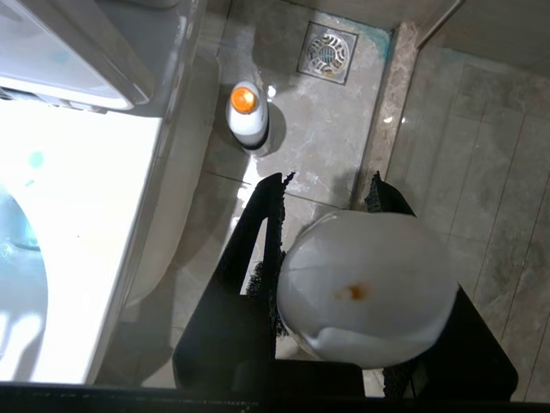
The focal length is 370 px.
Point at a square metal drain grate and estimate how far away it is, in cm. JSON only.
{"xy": [328, 47], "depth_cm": 73.9}
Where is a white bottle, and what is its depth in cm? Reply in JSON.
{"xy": [247, 106], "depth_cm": 47.3}
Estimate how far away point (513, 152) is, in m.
0.76
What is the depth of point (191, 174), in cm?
71.1
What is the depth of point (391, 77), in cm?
71.5
